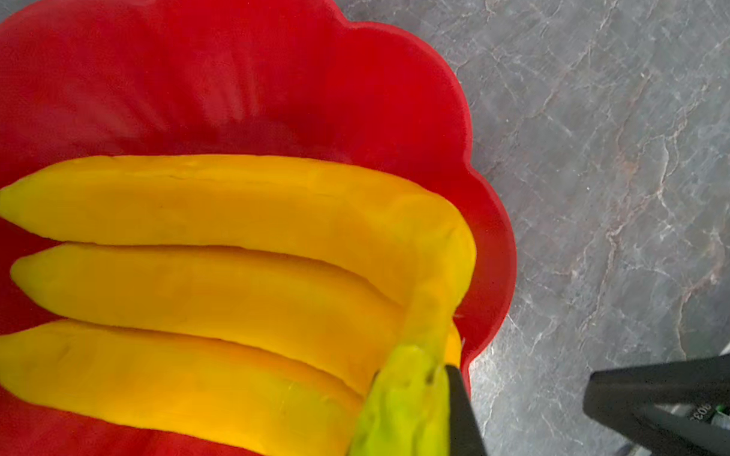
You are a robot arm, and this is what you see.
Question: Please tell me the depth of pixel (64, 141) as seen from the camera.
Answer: 19.6 centimeters

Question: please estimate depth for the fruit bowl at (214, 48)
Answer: 19.7 centimeters

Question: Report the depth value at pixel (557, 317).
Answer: 24.9 centimeters

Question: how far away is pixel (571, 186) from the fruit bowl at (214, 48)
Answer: 22.2 centimeters

